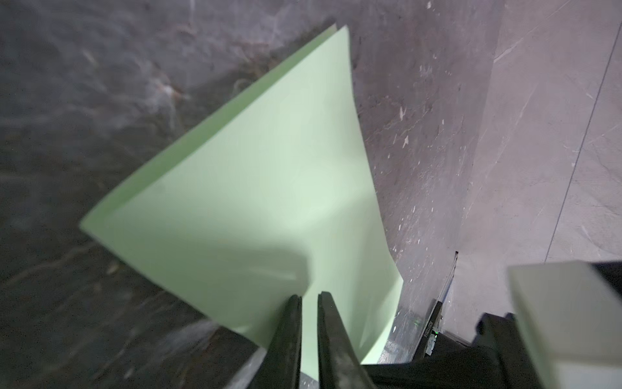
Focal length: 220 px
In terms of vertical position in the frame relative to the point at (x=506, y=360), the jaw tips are further up.
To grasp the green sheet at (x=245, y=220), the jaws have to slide left.
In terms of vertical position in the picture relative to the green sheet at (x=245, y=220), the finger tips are further down.
